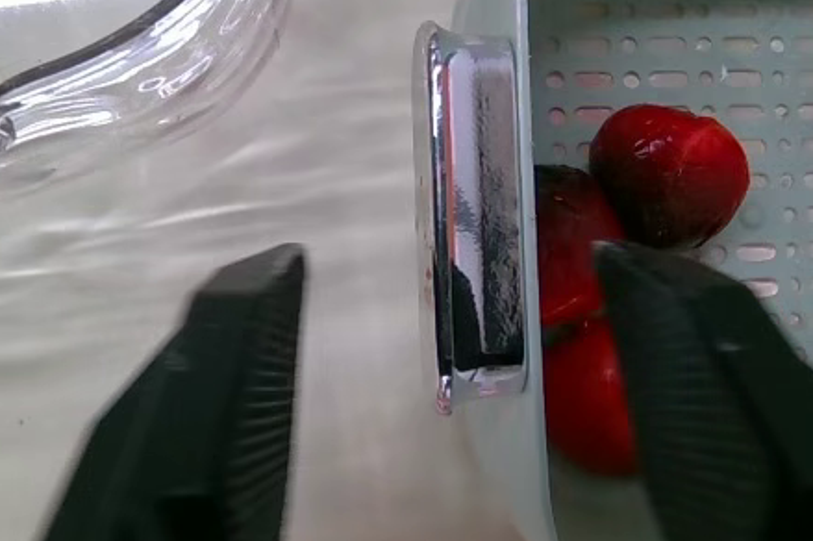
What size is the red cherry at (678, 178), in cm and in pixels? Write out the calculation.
Actual size: about 3.2 cm
Edge pixels: (634, 106), (712, 234)
Size in pixels = sqrt((712 - 634)^2 + (234 - 106)^2) = 150 px
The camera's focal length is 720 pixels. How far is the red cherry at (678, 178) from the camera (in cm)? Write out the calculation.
Depth = focal length * actual size / size in pixels = 720 * 3.2 / 150 = 15.4 cm
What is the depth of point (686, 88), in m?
0.157
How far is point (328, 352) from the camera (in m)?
0.147
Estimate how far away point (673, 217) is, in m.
0.148
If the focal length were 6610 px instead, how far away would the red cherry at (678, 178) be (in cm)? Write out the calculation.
Depth = focal length * actual size / size in pixels = 6610 * 3.2 / 150 = 141.0 cm
